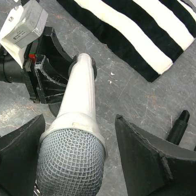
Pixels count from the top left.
how far away is pixel x=15, y=99 from the white microphone at x=81, y=94
A: 113 mm
B: 247 mm
C: 366 mm
D: 167 mm
C
Say whether pixel x=35, y=154 is located less than 200 mm from the camera that shot this.
A: Yes
B: No
A
What's the depth of the white microphone at x=81, y=94 in this frame?
A: 562 mm
B: 164 mm
C: 1041 mm
D: 304 mm
B
Which lies at a shorter distance from the camera: pixel x=87, y=186 or pixel x=79, y=34?
A: pixel x=87, y=186
B: pixel x=79, y=34
A
How far would I have to move to get from pixel x=34, y=89 to pixel x=168, y=87 in a straight line?
A: 1847 mm
B: 867 mm
C: 407 mm
C
